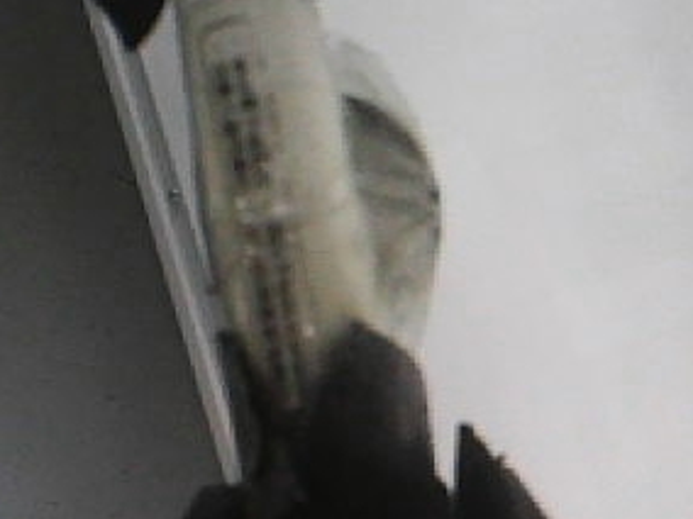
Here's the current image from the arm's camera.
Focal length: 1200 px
[request] Tell me whether pixel (101, 157) is closer to the camera than pixel (362, 381). Answer yes or no.
[reply] no
[request] Depth check: which is nearer the camera, pixel (252, 298) or pixel (120, 369)?
[reply] Should be pixel (252, 298).
[request] Quick one: pixel (10, 54) or pixel (530, 359), which is farther out from the camera?
[reply] The more distant is pixel (10, 54).
[request] I want to know how far pixel (630, 244) is from the camera.
[reply] Approximately 32.7 centimetres.
